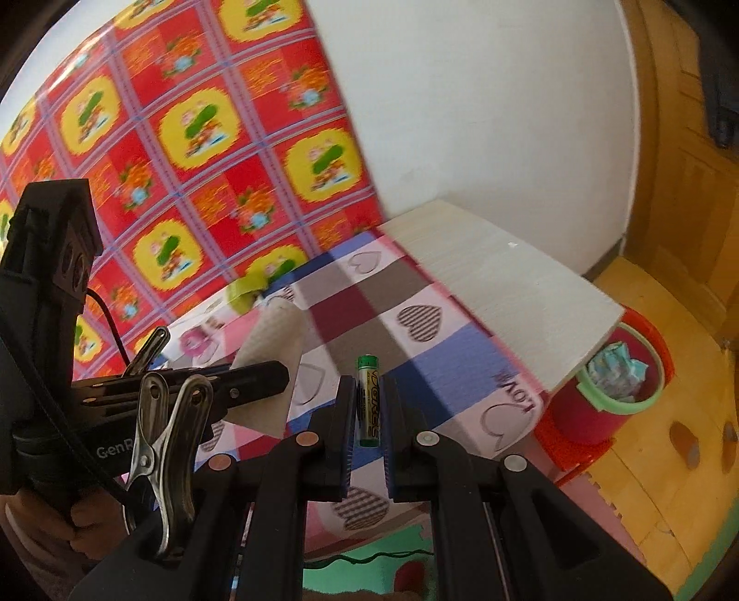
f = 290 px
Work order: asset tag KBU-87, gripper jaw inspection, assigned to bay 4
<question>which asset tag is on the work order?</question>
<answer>KBU-87</answer>
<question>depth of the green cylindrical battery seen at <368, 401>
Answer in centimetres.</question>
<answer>approximately 11.5 cm</answer>
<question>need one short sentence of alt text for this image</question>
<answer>A two-jaw gripper reaches over a table with a checked, heart-patterned cloth in a room with a bin on the right.</answer>
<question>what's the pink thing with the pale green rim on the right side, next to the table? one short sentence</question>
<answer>It's a waste bin with some crumpled plastic in it.</answer>
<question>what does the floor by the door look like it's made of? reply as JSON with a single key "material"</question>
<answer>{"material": "wood"}</answer>
